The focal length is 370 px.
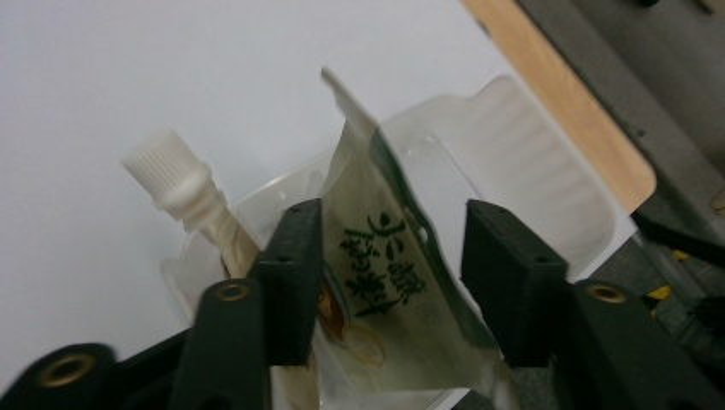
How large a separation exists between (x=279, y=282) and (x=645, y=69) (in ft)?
5.656

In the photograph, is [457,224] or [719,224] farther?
[719,224]

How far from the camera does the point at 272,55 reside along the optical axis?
0.311 meters

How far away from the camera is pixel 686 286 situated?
111.5cm

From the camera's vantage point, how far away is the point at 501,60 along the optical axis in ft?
1.199

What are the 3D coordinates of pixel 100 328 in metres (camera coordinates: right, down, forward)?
(-0.159, 0.076, 0.224)

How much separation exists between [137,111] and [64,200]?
0.078 meters

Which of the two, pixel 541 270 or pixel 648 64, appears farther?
pixel 648 64

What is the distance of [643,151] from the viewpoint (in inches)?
48.14

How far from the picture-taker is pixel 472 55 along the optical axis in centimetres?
35.9

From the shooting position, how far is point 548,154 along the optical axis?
250 mm

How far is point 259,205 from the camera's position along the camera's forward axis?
26.8cm

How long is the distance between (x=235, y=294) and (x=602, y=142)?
1.429ft

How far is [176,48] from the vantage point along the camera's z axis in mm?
293

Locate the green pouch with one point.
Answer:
(385, 282)

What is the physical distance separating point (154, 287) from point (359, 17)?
0.283 metres

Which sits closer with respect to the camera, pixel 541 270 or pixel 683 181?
pixel 541 270

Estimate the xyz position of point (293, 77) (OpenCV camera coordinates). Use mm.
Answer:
(-57, -105, 308)
